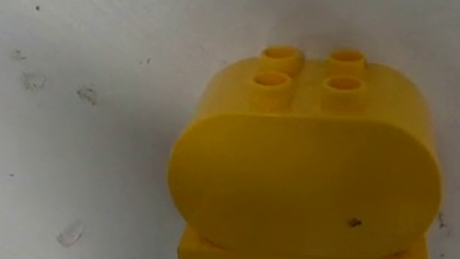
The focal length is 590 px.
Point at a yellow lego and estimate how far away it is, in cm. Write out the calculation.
Pixel: (304, 169)
Opposite edges: (168, 168), (441, 188)
Size in pixels = √((441 − 168)² + (188 − 168)²) = 274 px
Physical size ≈ 6.2 cm
Distance = focal length × physical size ÷ size in pixels = 590 × 6.2 ÷ 274 = 13.4 cm
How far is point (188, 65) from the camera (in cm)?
15.3
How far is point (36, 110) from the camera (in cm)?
16.5
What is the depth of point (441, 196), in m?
0.13
